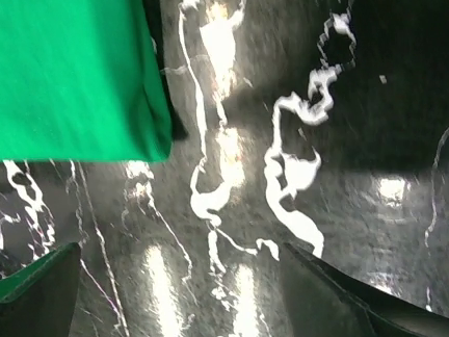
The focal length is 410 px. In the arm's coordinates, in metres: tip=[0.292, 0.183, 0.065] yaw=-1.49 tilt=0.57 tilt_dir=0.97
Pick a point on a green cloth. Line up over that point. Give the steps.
Green cloth: at (10, 52)
Spot straight below the gripper: (231, 187)
Gap right in the image ≈ -0.102 m
Gap up in the image ≈ 0.058 m
Image right, in the arm's axes = (cos(yaw), sin(yaw)) = (cos(-1.49), sin(-1.49)) = (0.081, -0.997)
Image up, in the arm's axes = (-sin(yaw), cos(yaw)) = (0.997, 0.081)
Move = gap right × image right + gap up × image up = -0.102 × (0.081, -0.997) + 0.058 × (0.997, 0.081) = (0.050, 0.106) m
Target = tip + move = (0.292, 0.183) + (0.050, 0.106) = (0.342, 0.289) m
Distance to move = √(0.050² + 0.106²) = 0.117 m
Lined up before the move (within 0.02 m)? 0.117 ≥ 0.02, so no
